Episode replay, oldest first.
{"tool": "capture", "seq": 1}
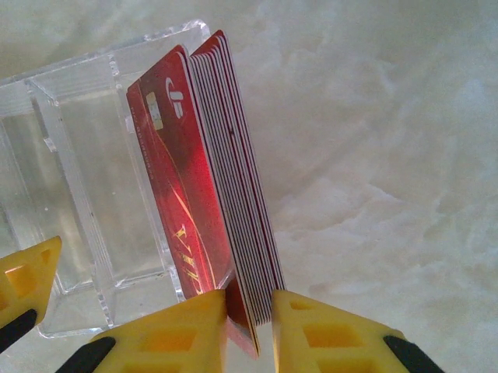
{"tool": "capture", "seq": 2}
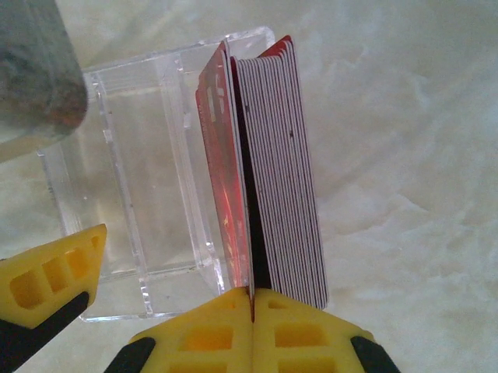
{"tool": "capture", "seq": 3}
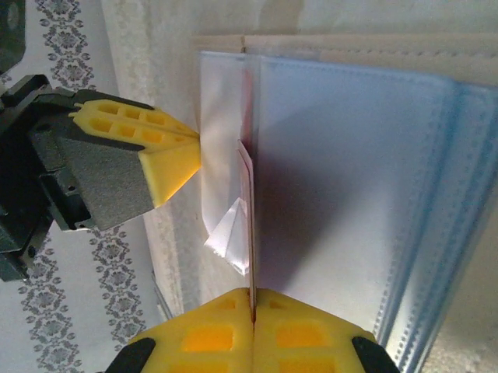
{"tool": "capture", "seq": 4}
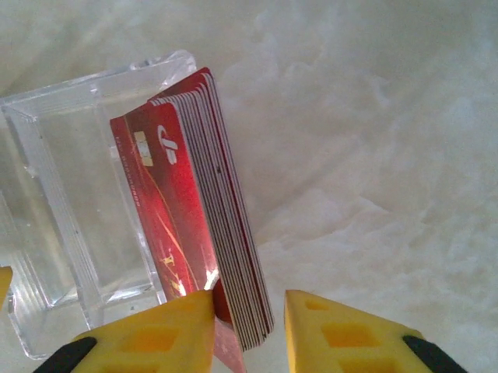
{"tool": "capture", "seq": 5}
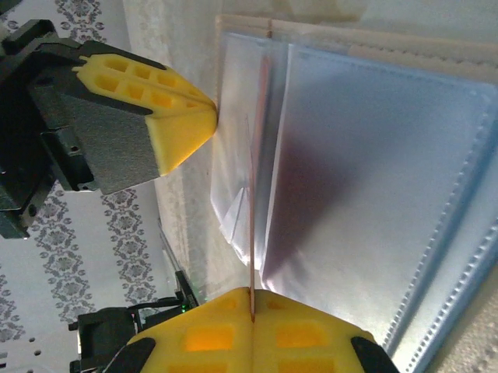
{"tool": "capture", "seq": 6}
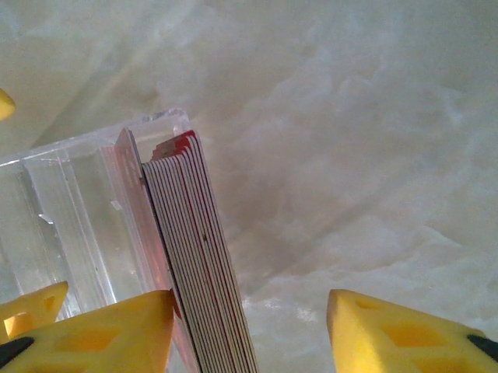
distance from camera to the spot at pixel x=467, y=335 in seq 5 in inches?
2.5

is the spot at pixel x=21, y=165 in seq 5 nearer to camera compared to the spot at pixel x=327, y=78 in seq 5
no

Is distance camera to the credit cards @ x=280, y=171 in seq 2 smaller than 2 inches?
no

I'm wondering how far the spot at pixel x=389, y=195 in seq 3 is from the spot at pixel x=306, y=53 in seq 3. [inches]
1.8

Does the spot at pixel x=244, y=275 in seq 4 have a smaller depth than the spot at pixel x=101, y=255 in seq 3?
yes

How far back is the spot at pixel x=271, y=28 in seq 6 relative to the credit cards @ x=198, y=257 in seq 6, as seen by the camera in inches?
2.5

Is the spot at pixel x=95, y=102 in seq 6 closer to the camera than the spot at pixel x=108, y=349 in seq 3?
yes

